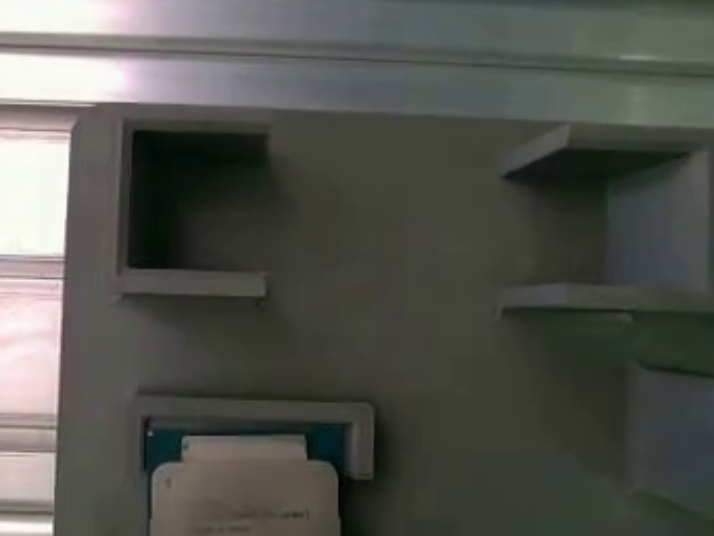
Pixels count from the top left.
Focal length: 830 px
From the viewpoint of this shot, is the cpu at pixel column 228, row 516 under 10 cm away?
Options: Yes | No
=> No
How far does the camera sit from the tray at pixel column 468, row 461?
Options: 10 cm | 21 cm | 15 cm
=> 21 cm
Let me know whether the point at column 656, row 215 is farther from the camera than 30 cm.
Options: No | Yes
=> No
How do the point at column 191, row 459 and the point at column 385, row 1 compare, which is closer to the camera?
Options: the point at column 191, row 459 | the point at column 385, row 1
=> the point at column 191, row 459
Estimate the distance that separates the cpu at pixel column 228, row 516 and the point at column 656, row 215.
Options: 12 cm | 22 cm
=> 12 cm
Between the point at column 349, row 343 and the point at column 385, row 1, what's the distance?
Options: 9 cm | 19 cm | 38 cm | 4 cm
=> 9 cm
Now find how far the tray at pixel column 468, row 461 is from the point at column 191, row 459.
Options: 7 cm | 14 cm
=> 7 cm
